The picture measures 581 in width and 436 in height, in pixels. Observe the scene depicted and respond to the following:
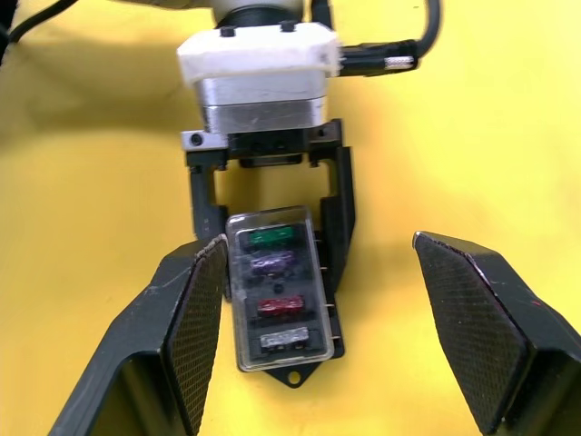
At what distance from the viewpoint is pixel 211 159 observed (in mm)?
166

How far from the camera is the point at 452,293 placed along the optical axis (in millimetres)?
83

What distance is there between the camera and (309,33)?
0.117 meters

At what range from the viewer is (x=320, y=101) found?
12.1cm

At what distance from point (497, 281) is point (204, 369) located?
0.063 meters

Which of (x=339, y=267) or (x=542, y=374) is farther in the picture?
(x=339, y=267)

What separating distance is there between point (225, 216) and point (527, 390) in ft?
0.452

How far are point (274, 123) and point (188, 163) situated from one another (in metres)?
0.059

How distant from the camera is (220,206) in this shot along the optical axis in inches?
6.78

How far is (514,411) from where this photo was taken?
2.55 inches

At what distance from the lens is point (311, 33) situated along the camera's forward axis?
0.117 m

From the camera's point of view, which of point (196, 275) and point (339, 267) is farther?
point (339, 267)

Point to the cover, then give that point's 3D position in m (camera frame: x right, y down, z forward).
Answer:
(277, 286), at (-0.006, 0.030, 0.148)

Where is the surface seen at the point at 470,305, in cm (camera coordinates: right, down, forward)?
(3.8, 1.9, 7.4)

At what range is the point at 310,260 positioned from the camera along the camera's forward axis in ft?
0.500

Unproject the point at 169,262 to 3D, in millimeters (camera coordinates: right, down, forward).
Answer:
(-26, 10, 77)

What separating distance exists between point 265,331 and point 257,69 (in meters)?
0.096
